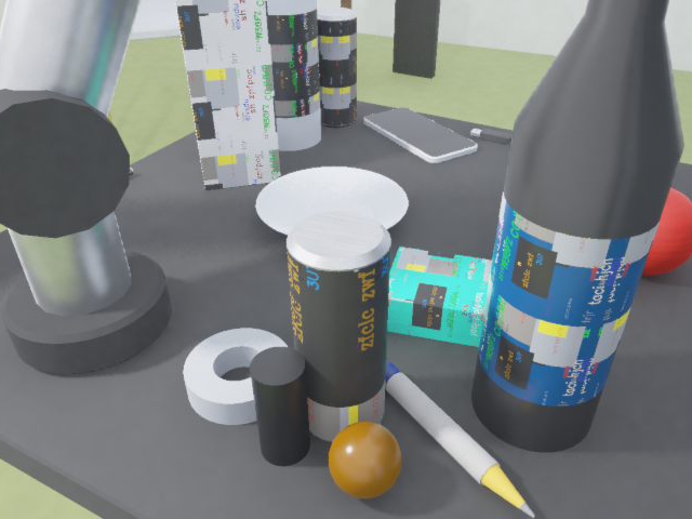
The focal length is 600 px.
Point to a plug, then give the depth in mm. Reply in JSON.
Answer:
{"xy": [492, 135], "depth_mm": 719}

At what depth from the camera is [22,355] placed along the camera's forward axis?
41.2 centimetres

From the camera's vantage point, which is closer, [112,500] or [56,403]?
[112,500]

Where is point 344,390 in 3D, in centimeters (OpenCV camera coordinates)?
(-0.1, 7.2, 33.2)

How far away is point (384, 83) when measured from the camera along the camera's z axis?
9.018 feet

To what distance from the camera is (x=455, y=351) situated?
16.75 inches

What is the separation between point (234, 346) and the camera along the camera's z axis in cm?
40.5

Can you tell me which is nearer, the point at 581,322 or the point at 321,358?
the point at 581,322

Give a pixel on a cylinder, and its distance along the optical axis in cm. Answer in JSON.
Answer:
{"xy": [281, 404], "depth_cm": 32.0}

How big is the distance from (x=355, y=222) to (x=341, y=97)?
1.505ft

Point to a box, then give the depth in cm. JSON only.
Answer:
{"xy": [438, 295], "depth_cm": 42.7}

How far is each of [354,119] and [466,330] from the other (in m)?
0.418

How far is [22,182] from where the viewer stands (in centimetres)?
33.5

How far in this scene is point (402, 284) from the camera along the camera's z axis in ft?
1.438

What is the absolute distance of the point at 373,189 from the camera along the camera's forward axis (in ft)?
1.960

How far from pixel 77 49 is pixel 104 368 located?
0.204 metres

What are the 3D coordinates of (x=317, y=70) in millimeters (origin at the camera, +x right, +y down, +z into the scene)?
(-32, -212, 680)

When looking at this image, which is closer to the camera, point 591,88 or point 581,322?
point 591,88

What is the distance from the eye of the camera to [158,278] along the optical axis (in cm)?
44.2

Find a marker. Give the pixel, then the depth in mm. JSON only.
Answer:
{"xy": [452, 437], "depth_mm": 346}

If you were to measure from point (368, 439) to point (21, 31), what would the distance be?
28.1 centimetres
